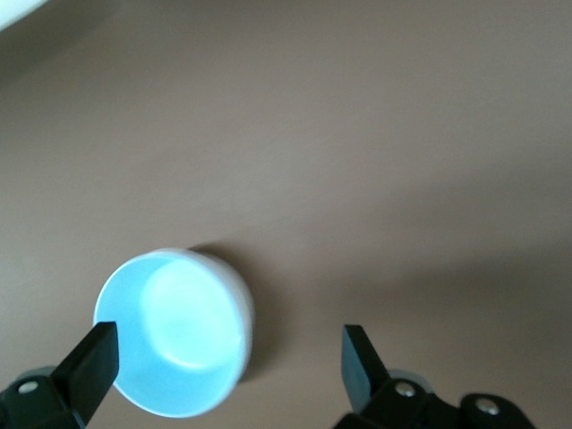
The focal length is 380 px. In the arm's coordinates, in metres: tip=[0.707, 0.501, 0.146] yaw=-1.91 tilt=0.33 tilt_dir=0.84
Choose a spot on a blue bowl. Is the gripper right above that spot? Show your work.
Blue bowl: pixel (179, 305)
Where the gripper would land: (300, 269)
Gap right in the picture ≈ -0.098 m
Gap up in the picture ≈ -0.029 m
Picture right, in the arm's axes = (cos(yaw), sin(yaw)) = (cos(-1.91), sin(-1.91)) = (-0.333, -0.943)
Picture up, in the arm's axes = (-sin(yaw), cos(yaw)) = (0.943, -0.333)
Move = gap right × picture right + gap up × picture up = -0.098 × (-0.333, -0.943) + (-0.029) × (0.943, -0.333) = (0.005, 0.102) m
New position = tip + move = (0.707, 0.501) + (0.005, 0.102) = (0.712, 0.603) m
Distance to move = √(0.005² + 0.102²) = 0.102 m
Lined up (within 0.02 m)? 0.102 ≥ 0.02, so no
